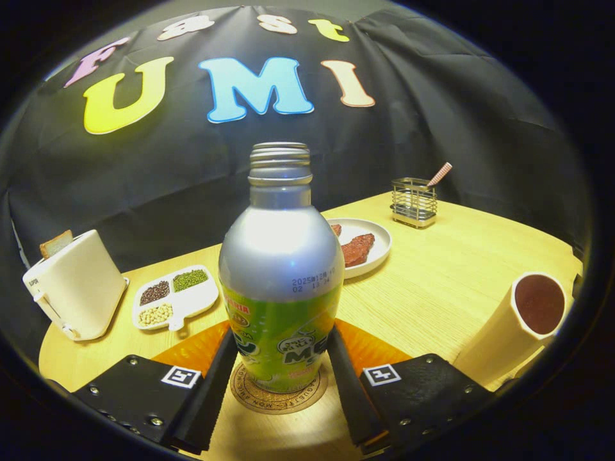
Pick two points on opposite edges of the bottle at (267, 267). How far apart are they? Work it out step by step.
Actual size ≈ 5.7 cm
Endpoints: (218, 259), (343, 280)
Size in the image = √((343 − 218)² + (280 − 259)²) = 127 px
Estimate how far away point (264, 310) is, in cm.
8.4
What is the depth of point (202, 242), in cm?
52.2
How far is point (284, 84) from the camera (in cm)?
46.7
